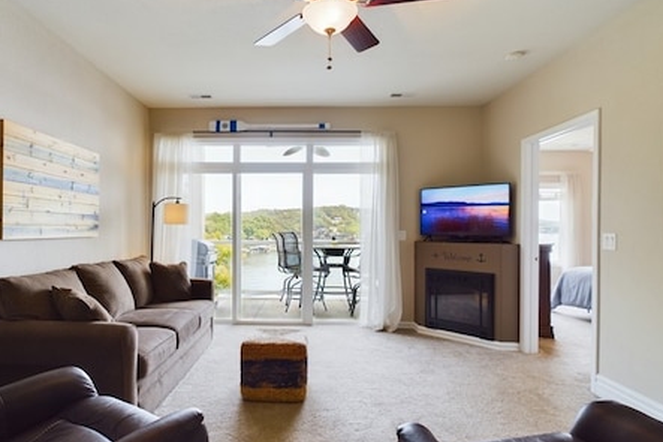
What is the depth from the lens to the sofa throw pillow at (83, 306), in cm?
232.6
